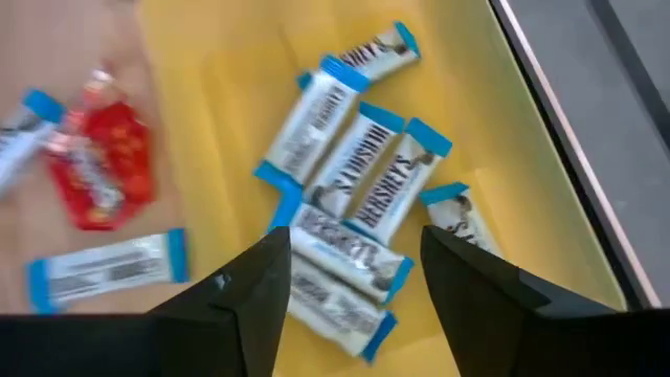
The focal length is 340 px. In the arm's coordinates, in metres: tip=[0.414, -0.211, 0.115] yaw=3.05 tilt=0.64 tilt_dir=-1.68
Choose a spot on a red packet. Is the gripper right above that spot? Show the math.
Red packet: pixel (101, 169)
Going straight down, the gripper lands at: (347, 262)
Offset right in the picture ≈ -0.159 m
Offset up in the picture ≈ 0.058 m
Picture right, in the arm's axes = (cos(yaw), sin(yaw)) = (cos(3.05), sin(3.05)) = (-0.996, 0.091)
Picture up, in the arm's axes = (-sin(yaw), cos(yaw)) = (-0.091, -0.996)
Move = offset right · picture right + offset up · picture up = -0.159 · (-0.996, 0.091) + 0.058 · (-0.091, -0.996) = (0.153, -0.072) m
Goal = tip + move = (0.414, -0.211) + (0.153, -0.072) = (0.567, -0.283) m
Length of the move = √(0.153² + (-0.072)²) = 0.169 m
Lined up (within 0.02 m)? 0.169 ≥ 0.02, so no
